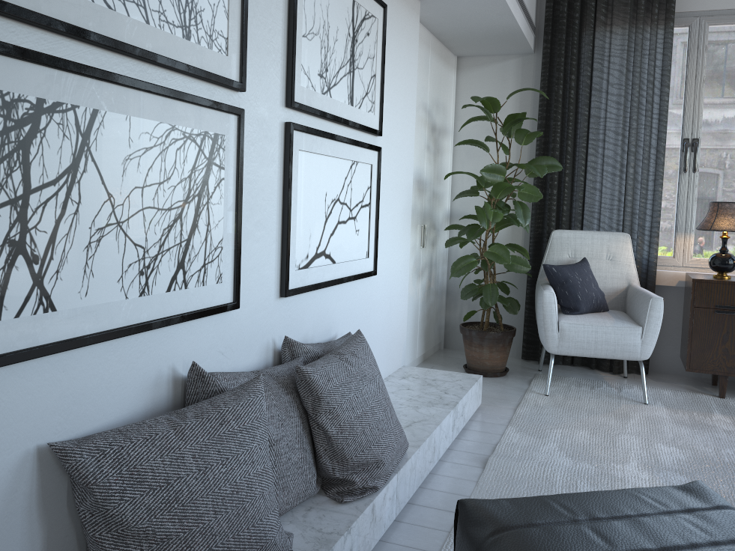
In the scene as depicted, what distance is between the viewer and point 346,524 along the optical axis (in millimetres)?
1624

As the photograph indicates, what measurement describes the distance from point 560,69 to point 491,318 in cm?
157

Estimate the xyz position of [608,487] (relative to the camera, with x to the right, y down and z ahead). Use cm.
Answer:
(81, 71, 225)

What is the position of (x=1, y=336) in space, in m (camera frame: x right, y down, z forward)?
(-0.60, 0.10, 1.09)

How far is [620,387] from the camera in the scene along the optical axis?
140 inches

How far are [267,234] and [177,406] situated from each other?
0.56 metres

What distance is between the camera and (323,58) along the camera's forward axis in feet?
6.94

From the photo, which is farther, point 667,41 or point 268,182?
point 667,41

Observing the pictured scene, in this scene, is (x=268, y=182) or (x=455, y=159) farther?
(x=455, y=159)

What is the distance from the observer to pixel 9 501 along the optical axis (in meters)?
1.15

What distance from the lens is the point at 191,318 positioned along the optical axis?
1563 millimetres

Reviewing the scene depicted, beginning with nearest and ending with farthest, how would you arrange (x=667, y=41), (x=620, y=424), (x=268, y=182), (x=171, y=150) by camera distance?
(x=171, y=150) → (x=268, y=182) → (x=620, y=424) → (x=667, y=41)

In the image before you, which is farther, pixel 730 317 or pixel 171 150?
pixel 730 317

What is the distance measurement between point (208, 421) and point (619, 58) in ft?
10.8

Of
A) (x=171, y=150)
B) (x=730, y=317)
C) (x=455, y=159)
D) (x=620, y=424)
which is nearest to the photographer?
(x=171, y=150)

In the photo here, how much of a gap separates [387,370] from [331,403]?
1275 millimetres

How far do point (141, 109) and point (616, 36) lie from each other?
3.19 m

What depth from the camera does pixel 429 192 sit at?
3.83m

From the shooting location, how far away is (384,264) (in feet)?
9.42

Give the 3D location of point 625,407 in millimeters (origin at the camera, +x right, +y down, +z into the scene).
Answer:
(1231, 630, 3188)

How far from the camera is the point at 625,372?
3758mm

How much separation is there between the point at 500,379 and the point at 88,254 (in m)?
2.77

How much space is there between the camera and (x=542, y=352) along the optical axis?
3.83m
